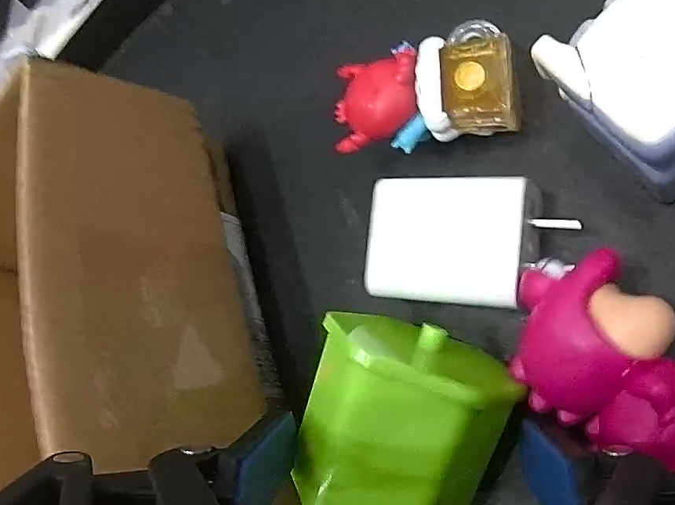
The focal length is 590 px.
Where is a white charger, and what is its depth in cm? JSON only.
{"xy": [451, 239], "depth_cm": 16.5}
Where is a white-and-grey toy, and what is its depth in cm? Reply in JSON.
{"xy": [665, 88], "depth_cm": 11.7}
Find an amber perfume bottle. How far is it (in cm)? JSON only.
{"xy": [480, 88], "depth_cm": 16.3}
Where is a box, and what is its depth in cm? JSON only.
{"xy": [114, 252], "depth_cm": 15.9}
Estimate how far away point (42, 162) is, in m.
0.147
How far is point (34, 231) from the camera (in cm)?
13.8
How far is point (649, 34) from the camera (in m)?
0.119
